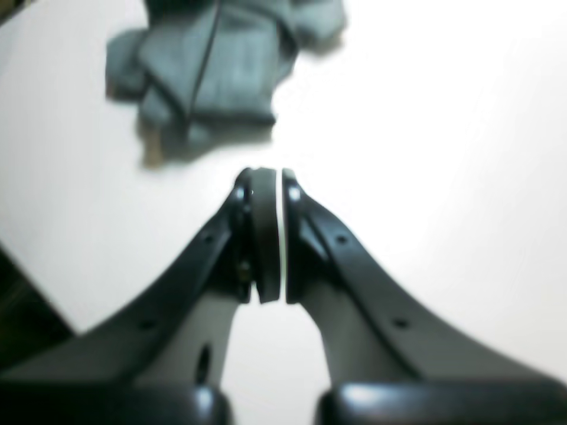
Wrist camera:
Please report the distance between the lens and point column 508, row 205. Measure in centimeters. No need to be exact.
Roughly 28 cm.
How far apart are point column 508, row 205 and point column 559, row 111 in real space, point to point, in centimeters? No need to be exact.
Roughly 12 cm.
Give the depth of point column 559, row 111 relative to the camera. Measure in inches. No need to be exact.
Roughly 12 in.
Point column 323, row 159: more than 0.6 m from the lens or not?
Nope.
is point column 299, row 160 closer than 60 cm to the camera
Yep.
